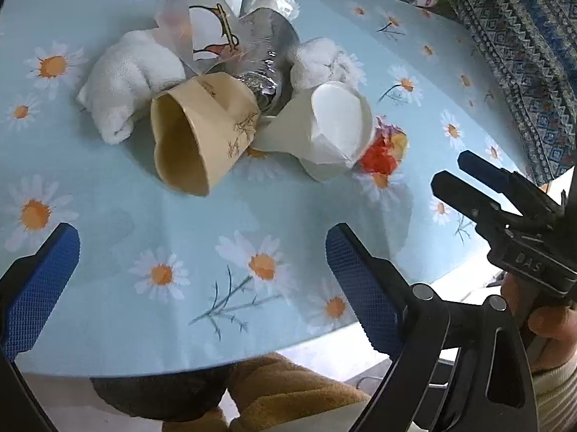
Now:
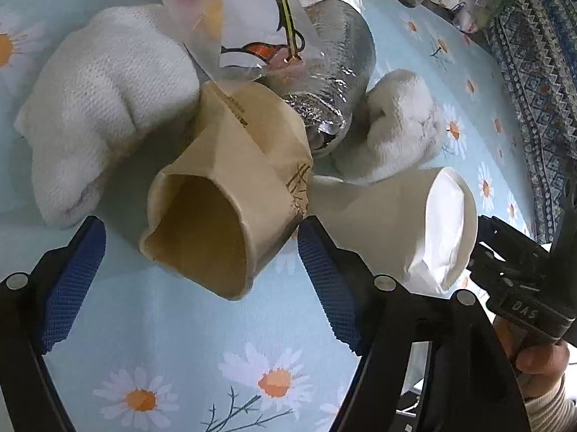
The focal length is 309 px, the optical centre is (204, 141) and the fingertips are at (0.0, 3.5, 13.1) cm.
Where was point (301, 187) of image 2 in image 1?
[250, 123]
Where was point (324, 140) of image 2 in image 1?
[269, 99]
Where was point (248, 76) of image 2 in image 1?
[210, 64]
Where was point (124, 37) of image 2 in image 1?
[142, 45]
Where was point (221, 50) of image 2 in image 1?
[193, 51]
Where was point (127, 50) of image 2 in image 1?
[144, 52]
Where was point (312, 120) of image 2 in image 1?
[256, 88]
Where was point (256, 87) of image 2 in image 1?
[216, 71]
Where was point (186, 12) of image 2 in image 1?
[173, 30]
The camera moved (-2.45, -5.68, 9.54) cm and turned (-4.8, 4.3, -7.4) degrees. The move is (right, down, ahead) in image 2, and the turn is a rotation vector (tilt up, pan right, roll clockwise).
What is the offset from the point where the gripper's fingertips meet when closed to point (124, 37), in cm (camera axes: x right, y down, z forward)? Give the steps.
Match in image 1: (142, 45)
Lens distortion: too large to triangulate
Depth ≈ 11.9 cm
Right of the camera ≈ -3.3 cm
Down from the camera ≈ -4.3 cm
From the fingertips = (right, down, depth) - fingertips = (-3.3, -4.3, 11.9) - (0.0, 3.5, 13.1) = (-3.3, -7.8, -1.2) cm
Between the fingers? no
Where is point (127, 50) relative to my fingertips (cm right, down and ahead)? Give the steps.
Match in image 1: (144, 52)
Lens distortion: too large to triangulate
Depth ≈ 11.6 cm
Right of the camera ≈ -3.1 cm
Down from the camera ≈ -3.6 cm
From the fingertips = (right, down, depth) - fingertips = (-3.1, -3.6, 11.6) - (0.0, 3.5, 13.1) = (-3.1, -7.1, -1.5) cm
Between the fingers? no
